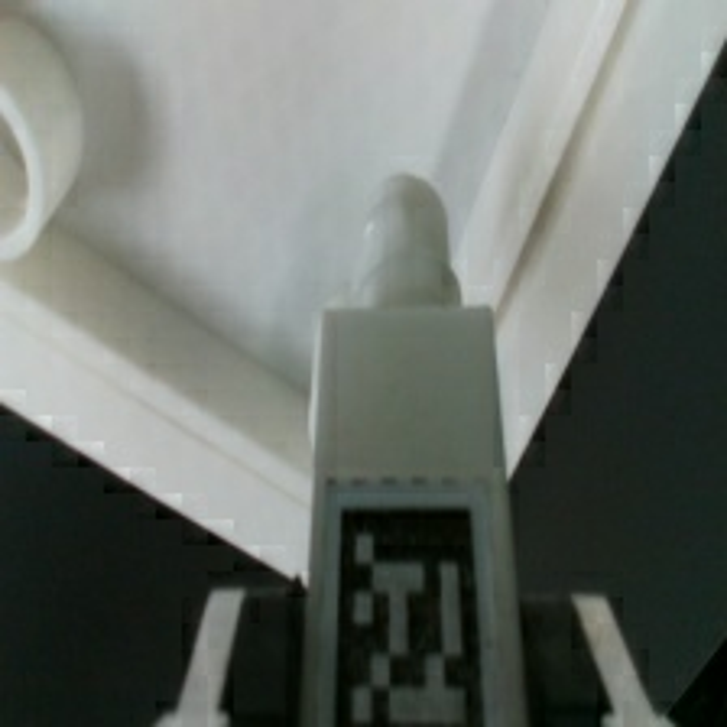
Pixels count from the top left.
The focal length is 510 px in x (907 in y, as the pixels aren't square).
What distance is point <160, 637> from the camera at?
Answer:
236 mm
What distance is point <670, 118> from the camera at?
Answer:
138 mm
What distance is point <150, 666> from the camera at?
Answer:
242 mm
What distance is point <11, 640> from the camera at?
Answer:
235 mm
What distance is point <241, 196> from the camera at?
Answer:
170 mm
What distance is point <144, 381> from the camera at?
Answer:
167 mm
